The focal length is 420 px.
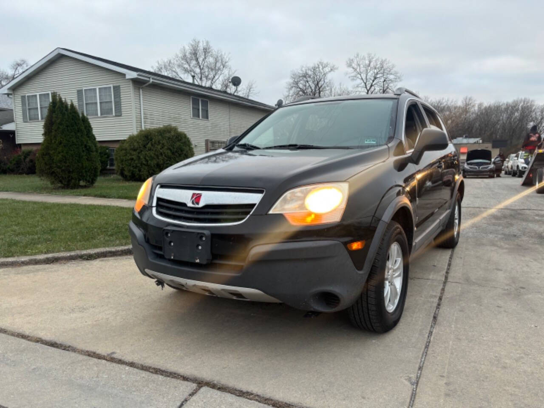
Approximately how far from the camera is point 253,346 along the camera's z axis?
2.79 meters

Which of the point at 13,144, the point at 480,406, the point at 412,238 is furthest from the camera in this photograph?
the point at 13,144

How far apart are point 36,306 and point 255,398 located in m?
2.31

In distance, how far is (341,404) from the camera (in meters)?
2.13

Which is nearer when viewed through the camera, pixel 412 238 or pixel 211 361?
pixel 211 361

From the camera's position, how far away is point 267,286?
241 centimetres

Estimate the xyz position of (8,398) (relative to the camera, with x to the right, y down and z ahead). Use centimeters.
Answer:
(-142, 105, 225)

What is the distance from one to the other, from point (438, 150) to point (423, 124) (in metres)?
0.47

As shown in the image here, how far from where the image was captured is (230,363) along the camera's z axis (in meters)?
2.57

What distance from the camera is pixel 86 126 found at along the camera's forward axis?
13062 millimetres

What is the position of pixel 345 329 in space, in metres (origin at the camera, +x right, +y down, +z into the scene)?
(0.53, 0.91, 3.02)

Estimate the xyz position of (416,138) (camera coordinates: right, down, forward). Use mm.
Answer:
(1294, -585, 3727)

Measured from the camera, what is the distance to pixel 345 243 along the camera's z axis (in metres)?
2.41

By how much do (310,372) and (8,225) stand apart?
6.04 meters

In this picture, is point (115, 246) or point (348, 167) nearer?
point (348, 167)

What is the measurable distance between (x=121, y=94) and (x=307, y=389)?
18295mm

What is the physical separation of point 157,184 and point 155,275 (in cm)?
65

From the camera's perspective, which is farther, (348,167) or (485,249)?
(485,249)

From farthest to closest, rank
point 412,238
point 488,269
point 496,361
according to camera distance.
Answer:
point 488,269 → point 412,238 → point 496,361

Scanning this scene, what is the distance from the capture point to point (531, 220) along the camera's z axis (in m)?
7.34

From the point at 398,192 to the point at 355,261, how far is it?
738 mm

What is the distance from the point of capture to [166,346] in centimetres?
279

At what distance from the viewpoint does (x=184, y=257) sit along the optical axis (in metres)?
2.58
